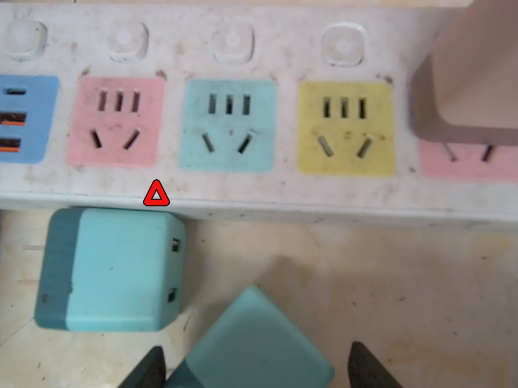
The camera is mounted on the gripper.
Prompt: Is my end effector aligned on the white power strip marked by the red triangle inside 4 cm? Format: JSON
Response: {"value": false}

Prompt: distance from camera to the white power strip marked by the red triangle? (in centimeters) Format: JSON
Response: {"value_cm": 9.4}

